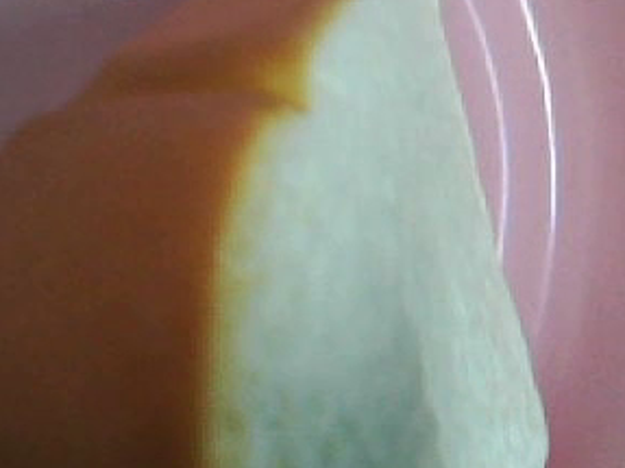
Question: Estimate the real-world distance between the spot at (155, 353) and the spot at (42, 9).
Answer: 11 centimetres

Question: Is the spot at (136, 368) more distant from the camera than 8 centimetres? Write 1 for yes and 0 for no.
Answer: 0

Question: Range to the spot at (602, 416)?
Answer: 21 centimetres

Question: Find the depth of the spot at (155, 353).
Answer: 6 centimetres

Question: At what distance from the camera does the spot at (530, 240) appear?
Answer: 22 centimetres

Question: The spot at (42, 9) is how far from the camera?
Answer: 16 centimetres

